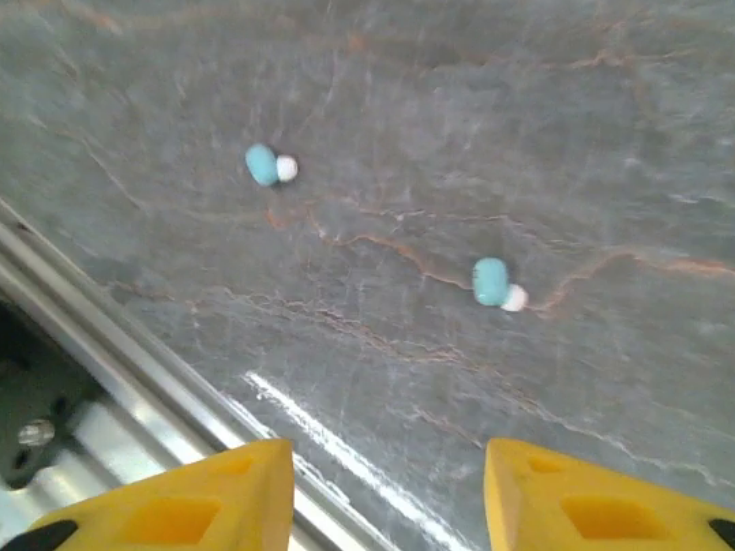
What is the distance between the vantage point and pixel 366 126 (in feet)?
0.884

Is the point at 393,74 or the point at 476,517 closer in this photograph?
the point at 476,517

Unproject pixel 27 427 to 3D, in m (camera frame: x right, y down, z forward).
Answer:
(-0.177, 0.079, 0.284)

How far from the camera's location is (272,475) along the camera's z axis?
0.079 meters

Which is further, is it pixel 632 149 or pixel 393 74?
pixel 393 74

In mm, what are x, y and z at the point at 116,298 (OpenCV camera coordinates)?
(-136, 12, 294)

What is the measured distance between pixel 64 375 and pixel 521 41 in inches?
11.50

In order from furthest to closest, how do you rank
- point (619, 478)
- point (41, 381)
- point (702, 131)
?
point (41, 381) → point (702, 131) → point (619, 478)

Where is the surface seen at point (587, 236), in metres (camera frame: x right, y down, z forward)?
(0.099, -0.018, 0.236)

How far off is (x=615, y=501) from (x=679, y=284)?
0.186m

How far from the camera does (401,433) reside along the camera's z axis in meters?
0.246

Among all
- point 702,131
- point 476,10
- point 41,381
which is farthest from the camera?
point 41,381

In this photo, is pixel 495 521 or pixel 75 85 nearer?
pixel 495 521

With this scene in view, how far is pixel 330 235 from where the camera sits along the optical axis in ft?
0.876

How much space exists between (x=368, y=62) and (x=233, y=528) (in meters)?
0.253

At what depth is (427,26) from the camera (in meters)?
0.268

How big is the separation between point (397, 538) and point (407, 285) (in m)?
0.114

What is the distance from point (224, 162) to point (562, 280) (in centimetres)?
18.3

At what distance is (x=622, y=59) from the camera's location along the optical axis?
241 millimetres

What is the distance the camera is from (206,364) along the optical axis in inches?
10.84

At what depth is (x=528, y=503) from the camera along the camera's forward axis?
6.8cm

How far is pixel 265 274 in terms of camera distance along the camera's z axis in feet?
0.897

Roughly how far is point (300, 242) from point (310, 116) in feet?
0.219
